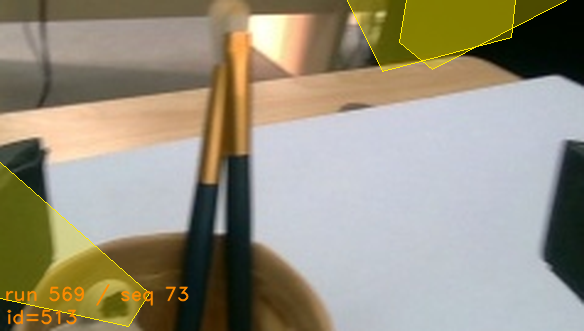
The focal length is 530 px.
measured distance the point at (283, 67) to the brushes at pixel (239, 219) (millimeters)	2115
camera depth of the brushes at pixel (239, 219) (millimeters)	148
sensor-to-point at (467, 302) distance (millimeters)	267
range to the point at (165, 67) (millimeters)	2087
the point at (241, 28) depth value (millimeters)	156
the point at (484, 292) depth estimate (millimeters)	275
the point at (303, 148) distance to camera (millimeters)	359
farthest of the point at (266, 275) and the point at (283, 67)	point at (283, 67)
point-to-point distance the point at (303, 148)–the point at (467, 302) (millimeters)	143
